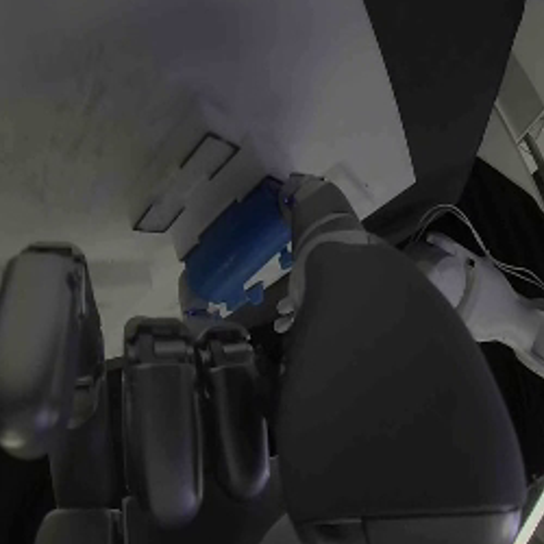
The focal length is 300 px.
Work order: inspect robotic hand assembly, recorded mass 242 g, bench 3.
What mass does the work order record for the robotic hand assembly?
The work order records a mass of 242 g.

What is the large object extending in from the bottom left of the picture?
A robotic hand's fingers

what is distance of pixel (455, 144) to the camera
In centimetres, please. Leave out the unit.
28

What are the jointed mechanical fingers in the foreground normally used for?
They are normally used for grasping and handling objects.

How far into the scene is the point @ (83, 7), counting from the camera? In centimetres, please. Leave out the unit.
5

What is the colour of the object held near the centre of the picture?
Blue

How far into the scene is pixel (508, 388), counting from the camera? In centimetres, please. Leave out the unit.
93

Can you tell how far pixel (153, 118) is from the camera? In centimetres, please. Leave out the unit.
10

